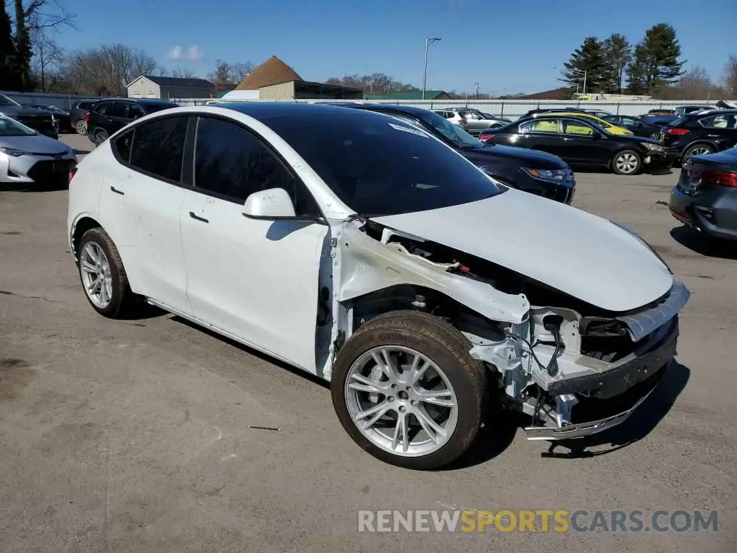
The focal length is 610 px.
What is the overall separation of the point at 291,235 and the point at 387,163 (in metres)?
0.92

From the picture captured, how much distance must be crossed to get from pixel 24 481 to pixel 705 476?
3.31 meters

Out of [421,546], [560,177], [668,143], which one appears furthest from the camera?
[668,143]

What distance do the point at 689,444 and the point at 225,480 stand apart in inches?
96.1

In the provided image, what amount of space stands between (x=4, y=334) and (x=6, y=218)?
5200 millimetres

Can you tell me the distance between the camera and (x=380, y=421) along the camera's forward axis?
319 centimetres

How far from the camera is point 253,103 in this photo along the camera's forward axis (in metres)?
4.33

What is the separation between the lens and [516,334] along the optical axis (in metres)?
2.74

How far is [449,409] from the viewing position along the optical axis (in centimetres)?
295

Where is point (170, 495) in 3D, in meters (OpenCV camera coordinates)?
(-0.92, 1.02, 2.83)

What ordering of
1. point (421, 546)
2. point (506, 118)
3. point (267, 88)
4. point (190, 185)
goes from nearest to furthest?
point (421, 546) < point (190, 185) < point (506, 118) < point (267, 88)

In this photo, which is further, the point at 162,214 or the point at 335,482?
the point at 162,214

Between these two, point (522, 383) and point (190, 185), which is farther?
point (190, 185)

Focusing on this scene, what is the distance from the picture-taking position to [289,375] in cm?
399

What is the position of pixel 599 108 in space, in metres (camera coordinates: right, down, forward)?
(16.04, -11.67, 42.28)

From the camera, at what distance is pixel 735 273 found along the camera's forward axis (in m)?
6.48

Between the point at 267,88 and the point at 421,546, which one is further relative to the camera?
the point at 267,88

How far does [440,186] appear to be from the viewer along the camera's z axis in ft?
12.7

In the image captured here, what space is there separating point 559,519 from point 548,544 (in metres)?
0.18

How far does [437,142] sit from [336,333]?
76.2 inches

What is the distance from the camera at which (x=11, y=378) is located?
3.92 m

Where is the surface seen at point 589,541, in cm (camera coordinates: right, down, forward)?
(94, 113, 259)

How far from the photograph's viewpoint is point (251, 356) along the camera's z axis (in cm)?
425
